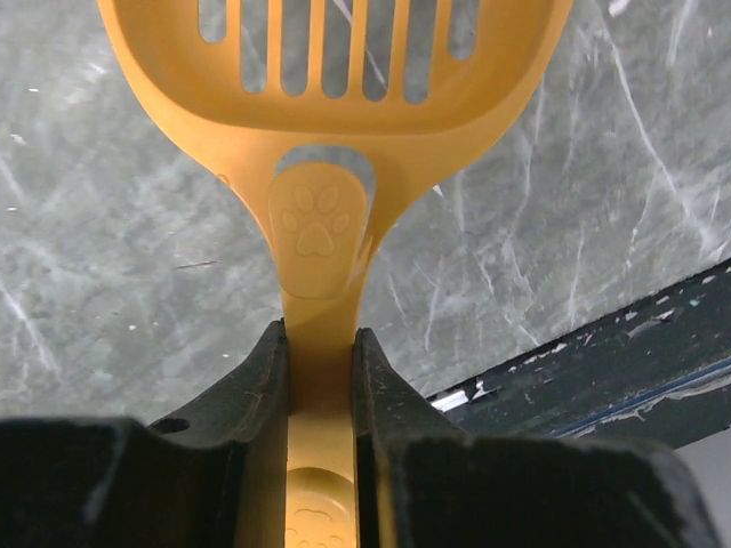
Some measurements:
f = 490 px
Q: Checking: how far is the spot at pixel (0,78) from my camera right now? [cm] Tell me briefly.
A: Looks like 16.5cm.
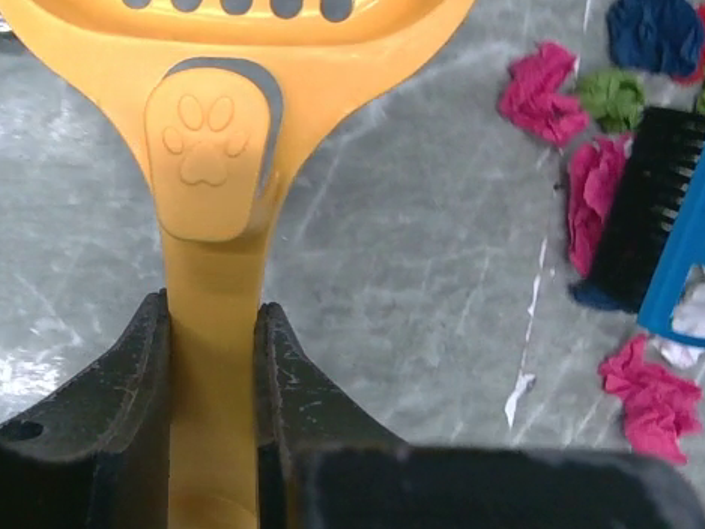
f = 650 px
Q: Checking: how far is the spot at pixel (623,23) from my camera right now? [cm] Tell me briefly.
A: Looks like 37.5cm.
